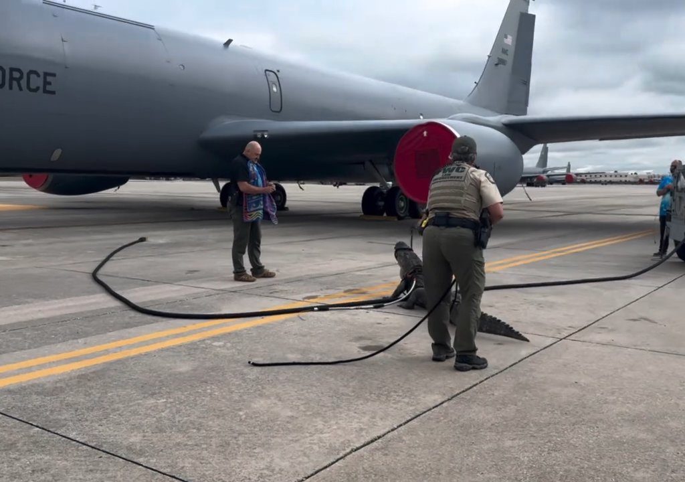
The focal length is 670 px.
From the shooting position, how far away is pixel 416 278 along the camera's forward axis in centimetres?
577

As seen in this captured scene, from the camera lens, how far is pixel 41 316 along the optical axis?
16.9 ft

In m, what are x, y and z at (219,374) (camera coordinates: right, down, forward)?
(-0.70, 0.76, 3.81)

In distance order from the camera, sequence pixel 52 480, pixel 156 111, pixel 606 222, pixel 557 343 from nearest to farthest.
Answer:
pixel 52 480 → pixel 557 343 → pixel 156 111 → pixel 606 222

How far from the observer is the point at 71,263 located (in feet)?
26.2

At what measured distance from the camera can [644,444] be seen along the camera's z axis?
2873 mm

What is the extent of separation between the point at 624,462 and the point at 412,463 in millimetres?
854

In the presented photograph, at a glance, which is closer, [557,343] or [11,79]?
[557,343]

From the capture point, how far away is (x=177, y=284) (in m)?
6.66

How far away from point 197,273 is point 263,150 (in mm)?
6731

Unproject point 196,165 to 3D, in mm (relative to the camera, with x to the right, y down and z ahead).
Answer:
(-2925, -1520, 13422)

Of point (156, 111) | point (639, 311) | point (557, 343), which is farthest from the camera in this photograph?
point (156, 111)

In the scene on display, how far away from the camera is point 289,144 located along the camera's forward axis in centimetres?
1344

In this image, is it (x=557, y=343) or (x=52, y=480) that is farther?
(x=557, y=343)

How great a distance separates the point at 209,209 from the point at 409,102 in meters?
6.19

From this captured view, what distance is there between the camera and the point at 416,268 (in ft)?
19.1

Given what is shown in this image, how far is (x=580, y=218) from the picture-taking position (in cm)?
1700

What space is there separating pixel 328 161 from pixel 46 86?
20.9ft

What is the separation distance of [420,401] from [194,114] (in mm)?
10452

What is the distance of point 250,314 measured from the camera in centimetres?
520

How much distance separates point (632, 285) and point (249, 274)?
3981 mm

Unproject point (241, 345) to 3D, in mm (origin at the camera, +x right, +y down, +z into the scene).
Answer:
(-672, 690, 4449)

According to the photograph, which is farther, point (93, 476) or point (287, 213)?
point (287, 213)
